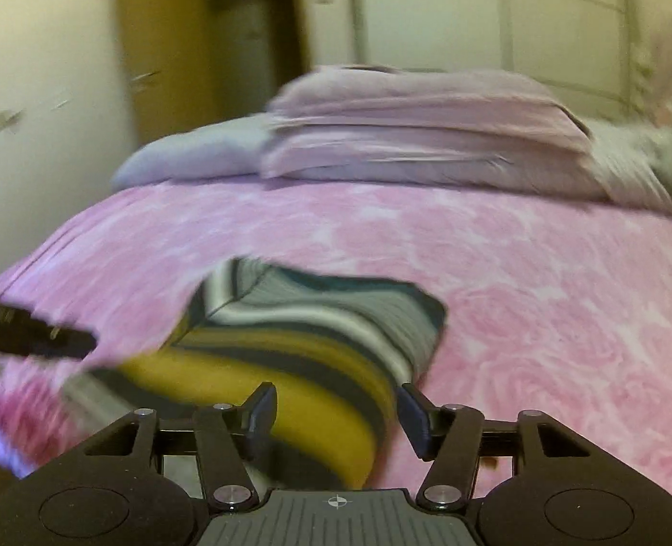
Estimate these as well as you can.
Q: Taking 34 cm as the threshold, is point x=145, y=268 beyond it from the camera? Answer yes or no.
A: yes
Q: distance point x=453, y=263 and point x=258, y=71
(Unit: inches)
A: 112.6 in
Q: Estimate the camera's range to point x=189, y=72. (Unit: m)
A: 2.072 m
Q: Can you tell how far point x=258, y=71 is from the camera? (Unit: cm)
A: 264.3 cm
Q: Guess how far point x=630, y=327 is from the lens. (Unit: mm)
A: 333 mm
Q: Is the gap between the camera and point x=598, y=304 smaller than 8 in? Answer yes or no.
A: no
